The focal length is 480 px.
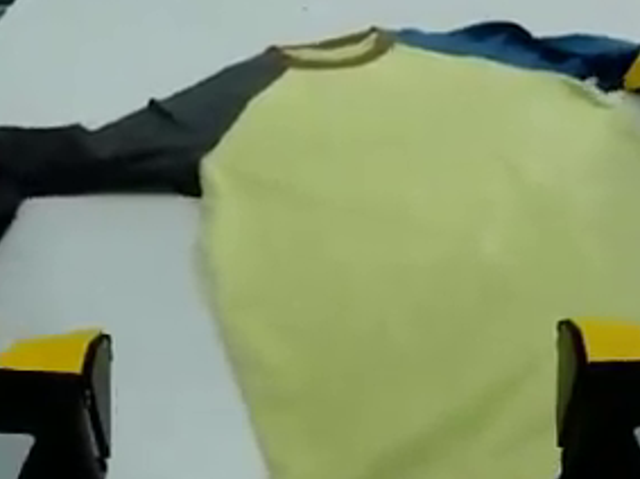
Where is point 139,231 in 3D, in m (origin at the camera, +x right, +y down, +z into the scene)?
(-0.111, -0.001, 0.283)

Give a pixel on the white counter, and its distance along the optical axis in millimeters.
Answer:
[139, 28], 537 millimeters

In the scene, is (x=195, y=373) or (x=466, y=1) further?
(x=466, y=1)

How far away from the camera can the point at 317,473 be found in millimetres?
181

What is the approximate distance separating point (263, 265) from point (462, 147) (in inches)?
6.54

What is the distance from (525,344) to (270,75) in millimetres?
317

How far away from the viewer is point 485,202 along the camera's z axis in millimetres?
286

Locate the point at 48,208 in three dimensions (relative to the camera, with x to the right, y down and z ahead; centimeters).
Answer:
(-18.8, -1.1, 29.8)

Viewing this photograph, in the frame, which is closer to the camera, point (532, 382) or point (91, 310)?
point (532, 382)

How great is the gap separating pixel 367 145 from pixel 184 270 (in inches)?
6.11

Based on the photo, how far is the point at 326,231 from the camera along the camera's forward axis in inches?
10.91

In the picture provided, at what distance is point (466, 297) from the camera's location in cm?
23.8

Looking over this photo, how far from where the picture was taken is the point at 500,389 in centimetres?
20.0

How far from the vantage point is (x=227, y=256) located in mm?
263

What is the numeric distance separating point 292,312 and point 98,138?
0.721 feet

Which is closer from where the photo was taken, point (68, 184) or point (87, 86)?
point (68, 184)

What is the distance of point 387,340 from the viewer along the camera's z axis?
0.23 m

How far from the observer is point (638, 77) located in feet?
1.16
